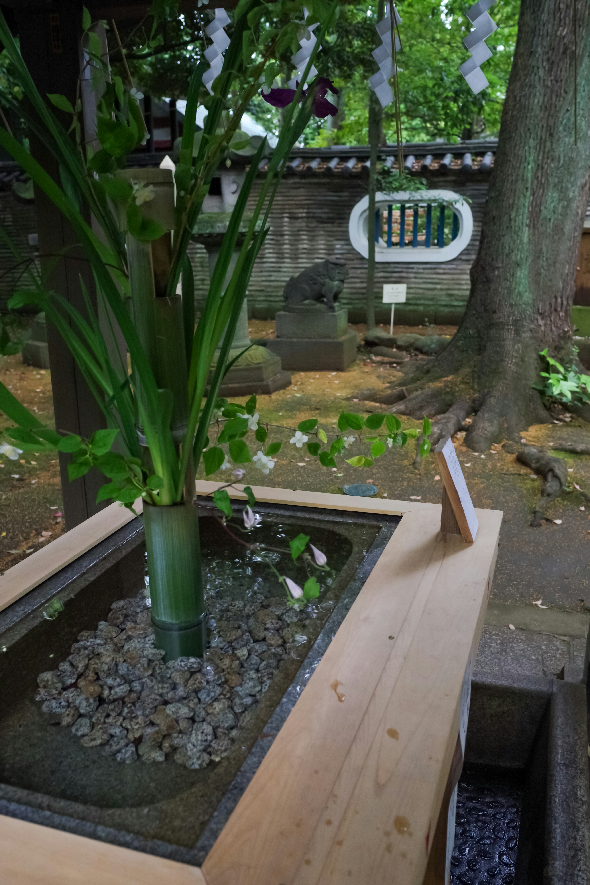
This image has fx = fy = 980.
the paper shide streamer located at column 216, row 47 z distance from camera: 3.01 meters
pixel column 114, row 550 z distance from camera: 3.03 meters
pixel column 372, row 637 distance from viewpoint: 2.64 meters
